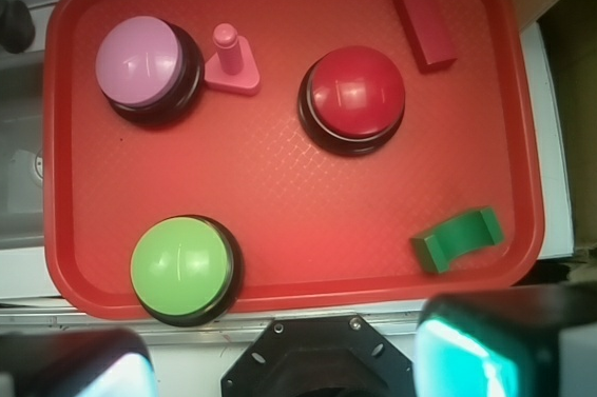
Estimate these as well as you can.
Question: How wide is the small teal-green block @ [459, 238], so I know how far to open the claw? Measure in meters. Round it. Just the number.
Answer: 0.03

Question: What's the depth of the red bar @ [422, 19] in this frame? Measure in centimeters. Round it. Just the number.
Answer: 29

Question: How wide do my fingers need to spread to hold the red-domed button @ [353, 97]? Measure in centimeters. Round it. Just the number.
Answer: 7

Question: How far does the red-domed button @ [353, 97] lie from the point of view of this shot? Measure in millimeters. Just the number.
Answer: 255

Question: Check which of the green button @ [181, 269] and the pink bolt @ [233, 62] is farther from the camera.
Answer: pink bolt

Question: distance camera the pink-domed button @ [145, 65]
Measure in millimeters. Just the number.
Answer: 255

